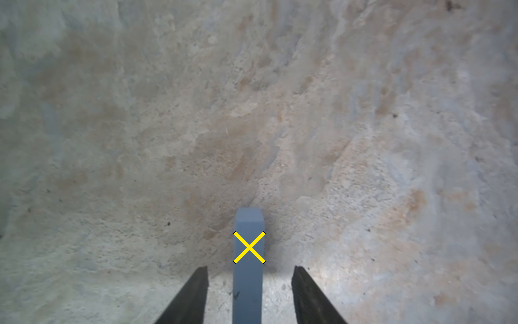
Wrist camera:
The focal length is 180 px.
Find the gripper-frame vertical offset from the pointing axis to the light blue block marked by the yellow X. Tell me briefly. 18 millimetres up in the tool frame.
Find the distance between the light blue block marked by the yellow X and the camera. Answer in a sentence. It's 88 millimetres away.
